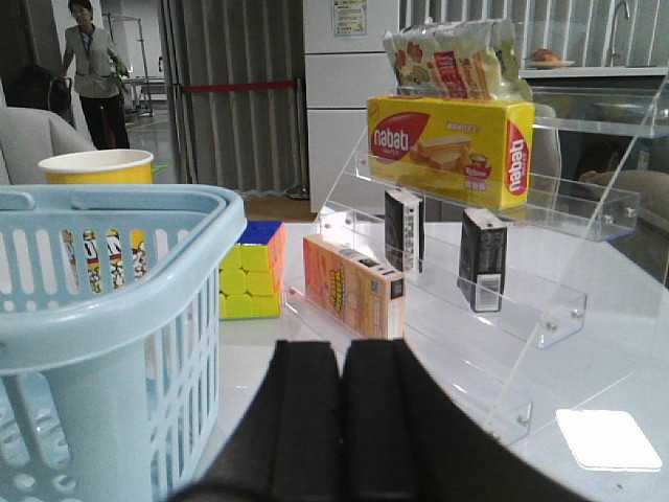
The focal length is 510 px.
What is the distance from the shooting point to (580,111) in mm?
447

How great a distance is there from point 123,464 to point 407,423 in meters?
0.218

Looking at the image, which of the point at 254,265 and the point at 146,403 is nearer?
the point at 146,403

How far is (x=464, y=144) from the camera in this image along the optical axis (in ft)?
1.560

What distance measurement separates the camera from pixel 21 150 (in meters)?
1.652

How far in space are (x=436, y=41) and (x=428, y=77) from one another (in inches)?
1.72

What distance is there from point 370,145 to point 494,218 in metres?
0.212

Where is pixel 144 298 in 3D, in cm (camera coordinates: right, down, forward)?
(-7.9, 2.5, 21.9)

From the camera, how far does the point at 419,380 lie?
96 mm

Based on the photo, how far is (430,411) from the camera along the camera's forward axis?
8.6 cm

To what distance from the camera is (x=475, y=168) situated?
1.546ft

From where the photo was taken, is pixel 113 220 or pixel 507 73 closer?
pixel 113 220

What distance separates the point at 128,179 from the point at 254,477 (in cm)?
54.1

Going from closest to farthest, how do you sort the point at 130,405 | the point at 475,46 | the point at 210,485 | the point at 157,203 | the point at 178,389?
1. the point at 210,485
2. the point at 130,405
3. the point at 178,389
4. the point at 157,203
5. the point at 475,46

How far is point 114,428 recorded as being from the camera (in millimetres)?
242

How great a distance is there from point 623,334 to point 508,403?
0.632 feet

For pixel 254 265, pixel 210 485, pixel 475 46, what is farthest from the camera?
pixel 254 265

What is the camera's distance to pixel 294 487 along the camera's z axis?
2.77 inches

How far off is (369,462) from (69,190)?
399 millimetres

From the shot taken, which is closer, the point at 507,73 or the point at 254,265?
the point at 507,73

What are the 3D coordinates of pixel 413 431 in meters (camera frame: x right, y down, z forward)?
(0.013, 0.030, 0.082)

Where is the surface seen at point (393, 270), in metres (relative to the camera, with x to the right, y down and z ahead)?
(0.059, 0.030, 0.488)

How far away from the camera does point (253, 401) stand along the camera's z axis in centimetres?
8.9
